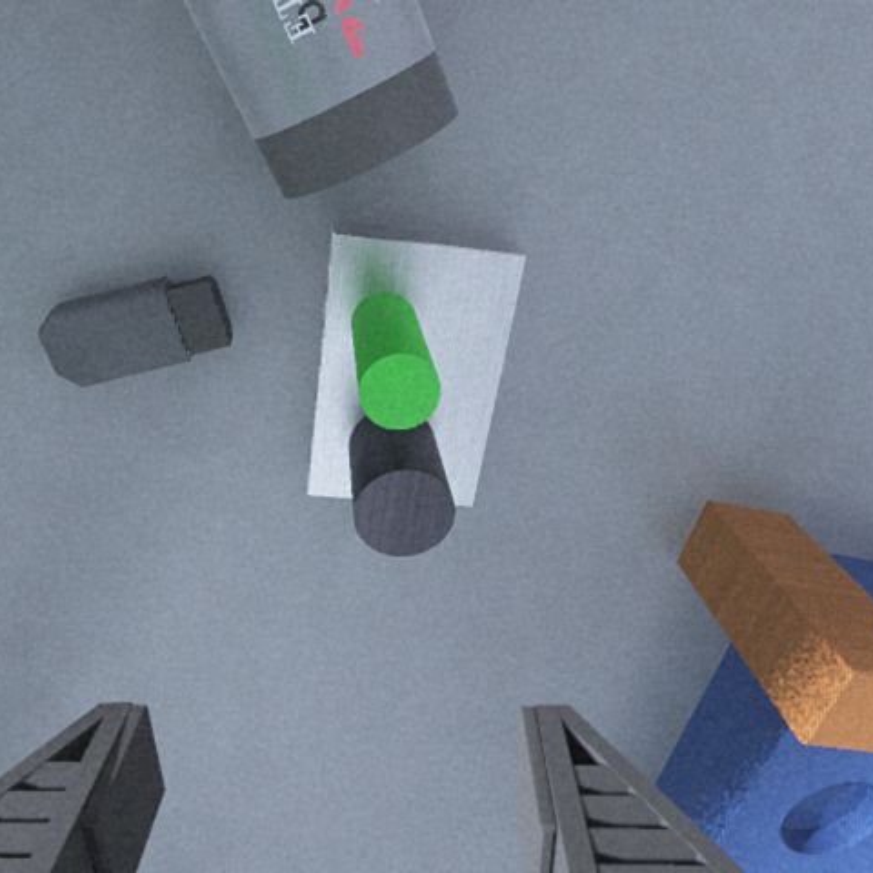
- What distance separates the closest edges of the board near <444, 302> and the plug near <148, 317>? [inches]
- 1.0 inches.
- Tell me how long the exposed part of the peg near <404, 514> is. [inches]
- 1.5 inches.
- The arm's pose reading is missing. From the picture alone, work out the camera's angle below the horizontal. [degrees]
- 62 degrees.
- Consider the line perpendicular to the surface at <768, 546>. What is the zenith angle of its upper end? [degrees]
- 90 degrees.
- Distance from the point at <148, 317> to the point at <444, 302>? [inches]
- 3.3 inches.
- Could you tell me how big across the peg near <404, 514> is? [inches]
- 1.1 inches.
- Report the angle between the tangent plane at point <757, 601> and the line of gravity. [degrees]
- 0 degrees.
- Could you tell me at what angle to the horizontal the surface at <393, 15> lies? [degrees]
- 44 degrees.
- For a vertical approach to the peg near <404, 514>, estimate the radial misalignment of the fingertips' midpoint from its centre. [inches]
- 1.7 inches.
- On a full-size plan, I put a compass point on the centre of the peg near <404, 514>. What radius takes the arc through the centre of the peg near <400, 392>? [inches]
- 1.6 inches.
